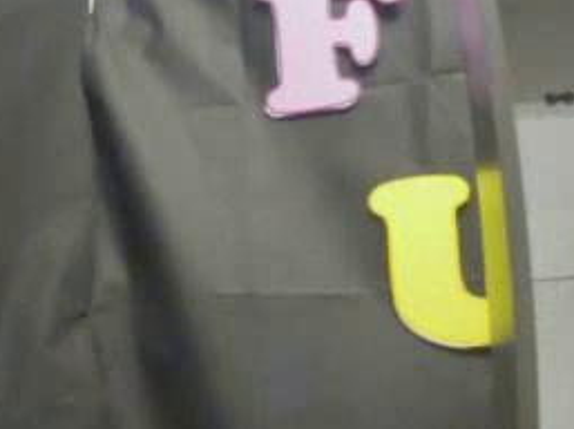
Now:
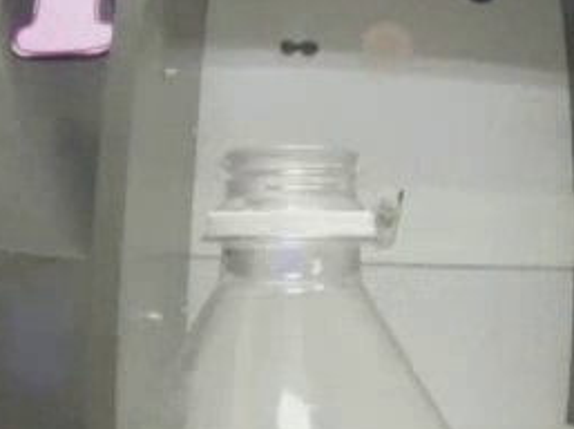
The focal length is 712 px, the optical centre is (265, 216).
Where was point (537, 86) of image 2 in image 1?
out of view
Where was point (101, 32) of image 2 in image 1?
[346, 88]
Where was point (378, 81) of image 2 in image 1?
out of view
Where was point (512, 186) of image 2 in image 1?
out of view
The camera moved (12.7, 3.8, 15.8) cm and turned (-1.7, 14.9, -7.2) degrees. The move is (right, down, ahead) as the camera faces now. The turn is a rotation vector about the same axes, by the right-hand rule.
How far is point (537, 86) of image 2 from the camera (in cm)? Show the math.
Match in image 1: out of view, so can't triangulate
Depth ≈ 68.1 cm
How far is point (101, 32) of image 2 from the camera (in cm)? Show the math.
Match in image 1: (346, 88)
Lens distortion: too large to triangulate
Depth ≈ 115.9 cm
